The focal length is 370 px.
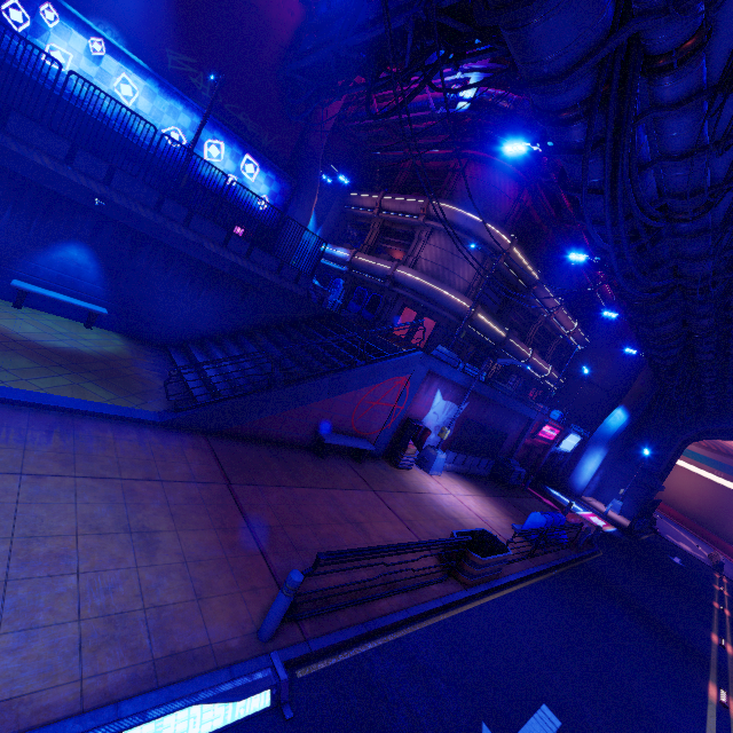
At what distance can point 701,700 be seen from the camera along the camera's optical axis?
9938 mm

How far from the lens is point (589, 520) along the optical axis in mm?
24703

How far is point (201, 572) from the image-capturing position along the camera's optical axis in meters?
5.76

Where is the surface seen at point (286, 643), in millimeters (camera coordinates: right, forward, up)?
(-1161, 5344, -4033)

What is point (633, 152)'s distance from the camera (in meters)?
8.08

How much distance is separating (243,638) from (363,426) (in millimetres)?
8960

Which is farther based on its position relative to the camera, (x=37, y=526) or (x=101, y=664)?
(x=37, y=526)

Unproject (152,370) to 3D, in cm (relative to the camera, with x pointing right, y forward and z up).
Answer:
(-693, 1188, -13)

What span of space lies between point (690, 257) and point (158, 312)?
1842cm

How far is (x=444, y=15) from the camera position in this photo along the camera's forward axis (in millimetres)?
11070

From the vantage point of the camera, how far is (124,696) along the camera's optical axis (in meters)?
3.87

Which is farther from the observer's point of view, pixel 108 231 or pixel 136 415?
pixel 108 231

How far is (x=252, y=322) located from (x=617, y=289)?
15.1 meters

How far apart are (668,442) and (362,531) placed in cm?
3517

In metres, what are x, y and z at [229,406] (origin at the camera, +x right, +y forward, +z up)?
(-3.76, 10.08, -1.09)

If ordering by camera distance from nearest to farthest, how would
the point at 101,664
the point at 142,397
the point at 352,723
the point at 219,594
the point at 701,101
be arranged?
the point at 101,664 < the point at 352,723 < the point at 219,594 < the point at 701,101 < the point at 142,397

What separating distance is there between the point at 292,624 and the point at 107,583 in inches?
106

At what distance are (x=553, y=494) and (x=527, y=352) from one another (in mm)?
11061

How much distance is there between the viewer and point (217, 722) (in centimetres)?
414

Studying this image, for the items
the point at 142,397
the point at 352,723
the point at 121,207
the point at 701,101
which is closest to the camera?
the point at 352,723

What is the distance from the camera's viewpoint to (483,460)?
66.8 feet

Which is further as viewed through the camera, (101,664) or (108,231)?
(108,231)

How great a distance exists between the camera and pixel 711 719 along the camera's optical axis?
30.5ft
